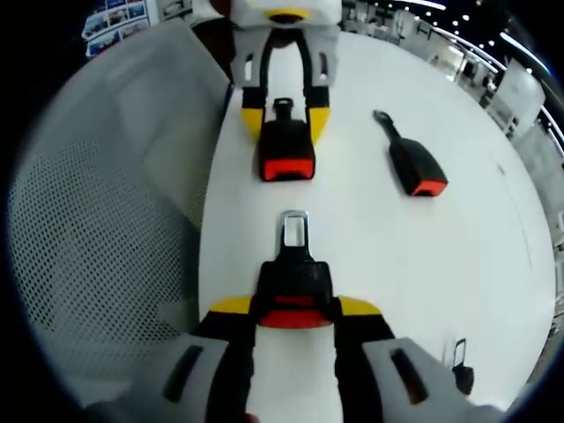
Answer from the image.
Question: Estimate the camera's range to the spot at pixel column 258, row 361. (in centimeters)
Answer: 10.5

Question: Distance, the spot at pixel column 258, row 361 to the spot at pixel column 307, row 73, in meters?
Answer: 0.242

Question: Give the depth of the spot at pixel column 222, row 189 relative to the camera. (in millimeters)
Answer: 170

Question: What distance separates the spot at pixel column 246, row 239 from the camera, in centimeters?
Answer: 14.9

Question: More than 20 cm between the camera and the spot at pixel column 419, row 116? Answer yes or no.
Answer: Yes

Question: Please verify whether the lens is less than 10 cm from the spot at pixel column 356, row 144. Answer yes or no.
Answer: No

